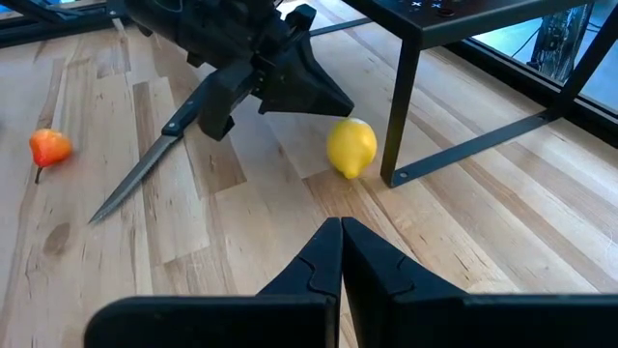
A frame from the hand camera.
Query: How far should the jaws open to grab the yellow lemon at x=350, y=148?
A) 9.8cm
B) 4.6cm
C) 20.8cm
Result: B)
Query: Estimate, in the real 3D scene, the distance from the yellow lemon at x=350, y=148 to the knife at x=146, y=168.
A) 41.0cm
B) 18.8cm
Result: B)
Query: How far does the small orange fruit at x=51, y=148 lie from the point of view of this shot?
A) 51.3cm
B) 29.1cm
Result: B)
